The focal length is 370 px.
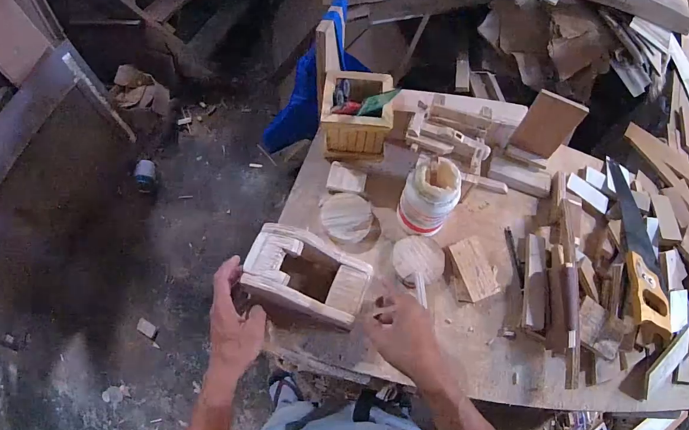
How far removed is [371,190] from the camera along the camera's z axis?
0.62 m

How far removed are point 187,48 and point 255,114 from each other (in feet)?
1.79

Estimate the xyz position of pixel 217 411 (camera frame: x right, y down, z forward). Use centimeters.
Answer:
(-15.3, 24.3, 38.1)

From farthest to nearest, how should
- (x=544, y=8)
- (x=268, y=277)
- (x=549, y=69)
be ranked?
(x=549, y=69) > (x=544, y=8) > (x=268, y=277)

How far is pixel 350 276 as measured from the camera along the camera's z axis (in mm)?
491

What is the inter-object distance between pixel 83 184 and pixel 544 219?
1.73m

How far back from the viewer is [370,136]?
0.58m

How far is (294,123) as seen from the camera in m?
0.80

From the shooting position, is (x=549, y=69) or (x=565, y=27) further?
(x=549, y=69)

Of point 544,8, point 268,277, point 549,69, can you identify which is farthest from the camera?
point 549,69

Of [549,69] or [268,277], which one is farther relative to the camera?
[549,69]

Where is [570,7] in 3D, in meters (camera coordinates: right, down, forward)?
(0.596, -0.529, 0.702)

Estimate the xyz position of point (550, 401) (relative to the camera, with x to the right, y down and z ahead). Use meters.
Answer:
(0.329, 0.308, 0.464)

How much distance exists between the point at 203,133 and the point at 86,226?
77.0 centimetres

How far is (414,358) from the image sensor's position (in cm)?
40.1

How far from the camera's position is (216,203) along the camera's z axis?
159.8cm

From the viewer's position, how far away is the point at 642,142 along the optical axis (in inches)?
26.79

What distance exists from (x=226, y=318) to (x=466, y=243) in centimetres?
37.4

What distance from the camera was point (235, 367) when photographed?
15.91 inches

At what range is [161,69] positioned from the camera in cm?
158.6

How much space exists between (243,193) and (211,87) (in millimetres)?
674

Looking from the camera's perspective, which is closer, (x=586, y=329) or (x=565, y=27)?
(x=586, y=329)

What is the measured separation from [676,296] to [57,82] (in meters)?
2.06
